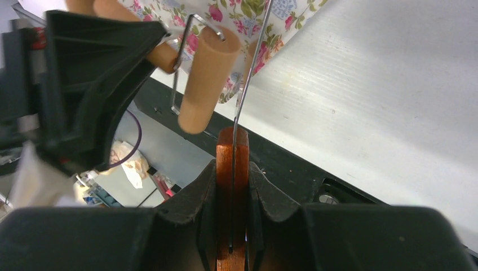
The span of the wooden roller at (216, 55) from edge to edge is 0.029 m.
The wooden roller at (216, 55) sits 0.173 m from the camera.
